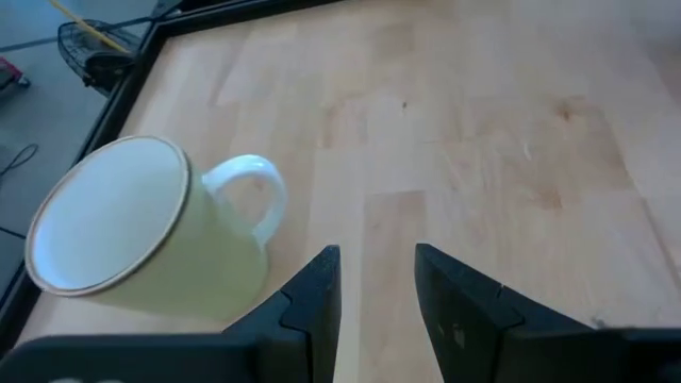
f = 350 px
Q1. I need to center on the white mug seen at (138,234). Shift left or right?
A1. left

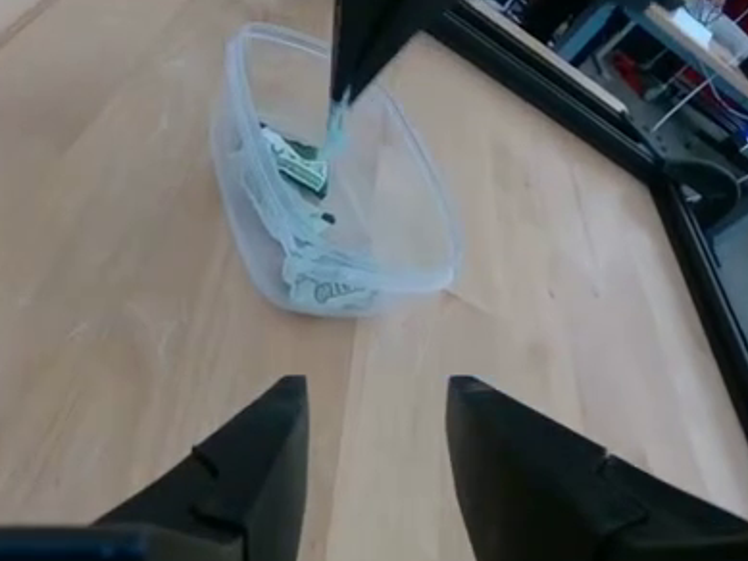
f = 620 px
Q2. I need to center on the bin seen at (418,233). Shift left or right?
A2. right

